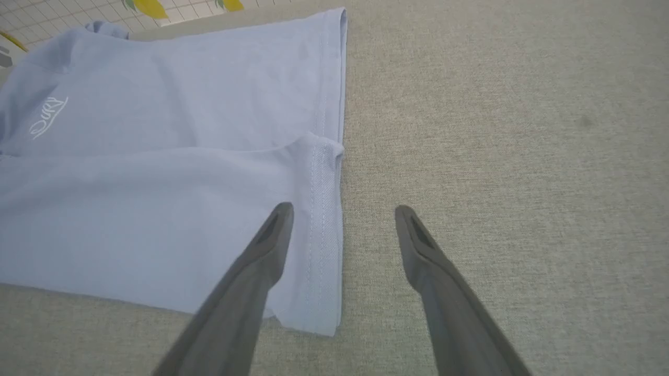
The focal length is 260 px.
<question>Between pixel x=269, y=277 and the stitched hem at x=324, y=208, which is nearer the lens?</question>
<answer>pixel x=269, y=277</answer>
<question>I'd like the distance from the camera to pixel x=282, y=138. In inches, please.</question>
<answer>7.4in</answer>
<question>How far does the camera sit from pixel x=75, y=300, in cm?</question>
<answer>16.3cm</answer>
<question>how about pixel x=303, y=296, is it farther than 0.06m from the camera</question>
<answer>yes</answer>
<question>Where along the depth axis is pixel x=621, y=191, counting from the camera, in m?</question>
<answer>0.145m</answer>
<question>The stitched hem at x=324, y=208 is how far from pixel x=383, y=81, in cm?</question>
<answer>12.0cm</answer>
